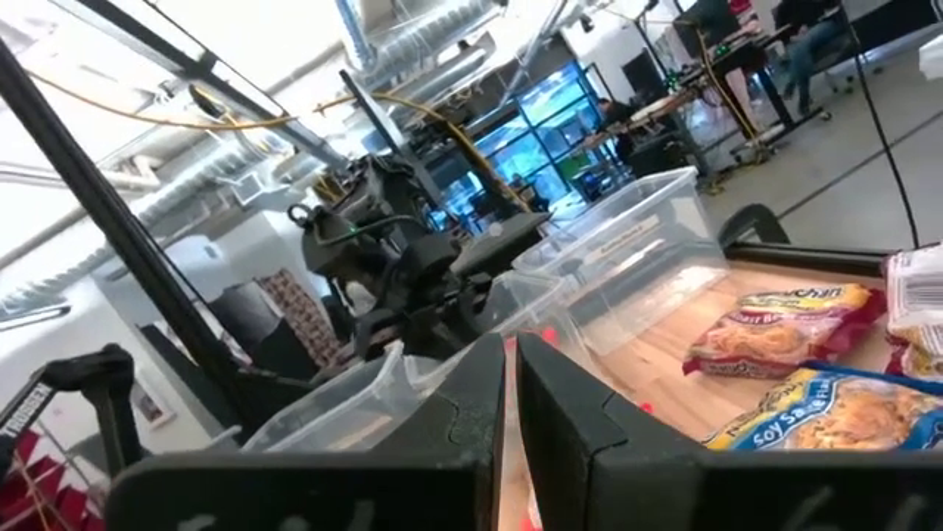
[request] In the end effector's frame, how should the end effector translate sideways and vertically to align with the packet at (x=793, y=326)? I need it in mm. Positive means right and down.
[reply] [260, 128]
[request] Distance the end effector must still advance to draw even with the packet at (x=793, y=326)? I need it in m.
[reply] 0.256
